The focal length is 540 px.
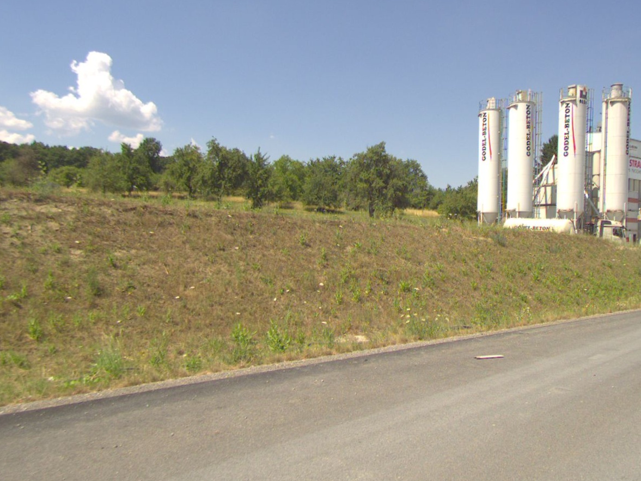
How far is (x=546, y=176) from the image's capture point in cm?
6604

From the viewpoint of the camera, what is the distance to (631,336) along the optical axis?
9.39 m

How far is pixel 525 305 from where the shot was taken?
48.0ft

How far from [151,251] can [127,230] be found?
131 cm

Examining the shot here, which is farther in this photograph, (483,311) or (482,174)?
(482,174)

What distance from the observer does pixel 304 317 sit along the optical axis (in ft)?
37.7

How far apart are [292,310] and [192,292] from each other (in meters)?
2.06

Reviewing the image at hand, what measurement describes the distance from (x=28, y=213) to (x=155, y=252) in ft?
8.37

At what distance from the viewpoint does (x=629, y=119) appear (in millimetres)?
56705

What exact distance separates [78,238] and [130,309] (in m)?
2.33

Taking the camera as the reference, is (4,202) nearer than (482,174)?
Yes

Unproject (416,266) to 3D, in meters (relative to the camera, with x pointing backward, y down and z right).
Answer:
(-15.70, 0.73, 2.84)

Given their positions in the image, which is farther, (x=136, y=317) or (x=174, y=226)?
(x=174, y=226)

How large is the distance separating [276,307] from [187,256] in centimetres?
239

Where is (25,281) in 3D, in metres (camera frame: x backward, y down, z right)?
(-9.78, 0.70, -5.11)

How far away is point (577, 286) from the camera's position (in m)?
19.2

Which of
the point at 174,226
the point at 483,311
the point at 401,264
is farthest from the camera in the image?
the point at 401,264

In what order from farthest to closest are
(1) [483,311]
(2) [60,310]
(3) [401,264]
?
(3) [401,264] > (1) [483,311] > (2) [60,310]

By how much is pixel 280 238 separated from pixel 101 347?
6.32 meters

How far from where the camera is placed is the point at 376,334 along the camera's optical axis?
1158 cm

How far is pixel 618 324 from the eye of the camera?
437 inches

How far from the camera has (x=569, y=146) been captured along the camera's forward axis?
57251 mm

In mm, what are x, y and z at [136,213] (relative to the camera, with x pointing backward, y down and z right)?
(-13010, -610, -4285)
